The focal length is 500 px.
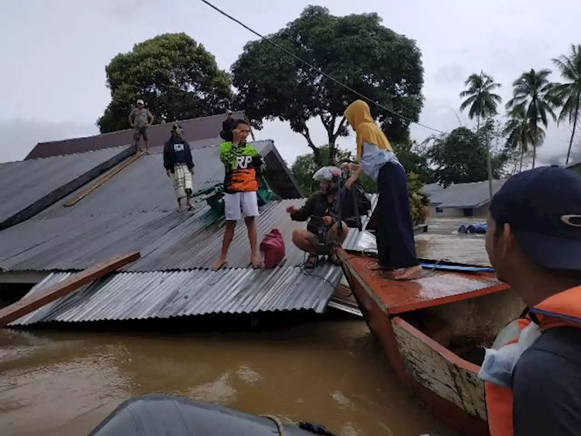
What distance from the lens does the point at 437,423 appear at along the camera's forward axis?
3229 millimetres

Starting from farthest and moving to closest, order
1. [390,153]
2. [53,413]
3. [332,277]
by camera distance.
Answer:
[332,277] > [390,153] > [53,413]

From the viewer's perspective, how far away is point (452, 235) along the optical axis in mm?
22469

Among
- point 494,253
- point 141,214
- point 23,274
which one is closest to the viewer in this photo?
point 494,253

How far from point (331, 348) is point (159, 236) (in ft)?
13.0

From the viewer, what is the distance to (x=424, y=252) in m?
14.7

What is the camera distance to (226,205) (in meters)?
5.93

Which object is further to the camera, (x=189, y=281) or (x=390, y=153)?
(x=189, y=281)

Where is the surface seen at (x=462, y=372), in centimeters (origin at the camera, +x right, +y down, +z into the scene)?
(87, 78, 255)

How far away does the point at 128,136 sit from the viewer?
16312mm

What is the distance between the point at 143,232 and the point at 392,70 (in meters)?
20.5

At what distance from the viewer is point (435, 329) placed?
412 centimetres

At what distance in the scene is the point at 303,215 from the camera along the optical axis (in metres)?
5.70

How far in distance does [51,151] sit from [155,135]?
5586 mm

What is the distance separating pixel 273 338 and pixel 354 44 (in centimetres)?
2205

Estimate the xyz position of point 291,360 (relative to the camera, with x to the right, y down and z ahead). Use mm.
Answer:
(10, 1278, 4516)

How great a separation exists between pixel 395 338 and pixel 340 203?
1.96m

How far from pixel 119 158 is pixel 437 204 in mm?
35321

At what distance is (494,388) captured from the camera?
1.11 m

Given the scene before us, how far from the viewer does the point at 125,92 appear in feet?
78.2

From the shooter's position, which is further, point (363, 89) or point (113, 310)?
point (363, 89)

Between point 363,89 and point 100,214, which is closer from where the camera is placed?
point 100,214

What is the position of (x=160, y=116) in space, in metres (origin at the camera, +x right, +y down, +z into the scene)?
(-6.52, -5.09, 25.12)
